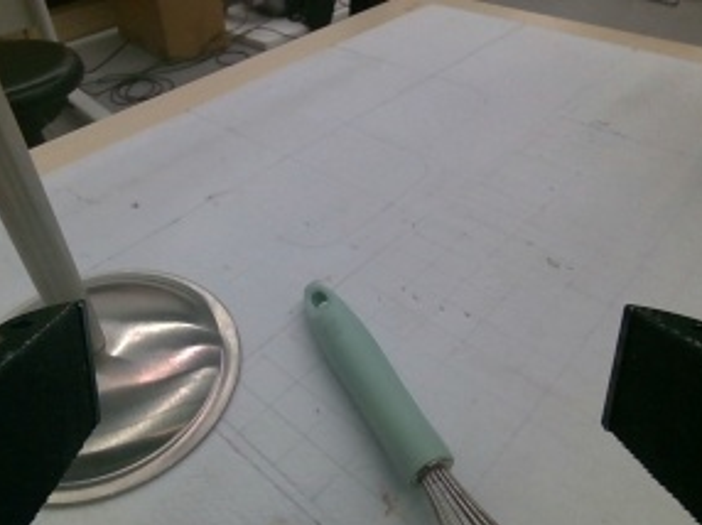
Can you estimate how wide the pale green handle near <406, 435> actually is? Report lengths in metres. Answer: Around 0.022 metres, I'd say.
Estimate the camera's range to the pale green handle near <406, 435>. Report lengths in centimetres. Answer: Looks like 21.4 centimetres.
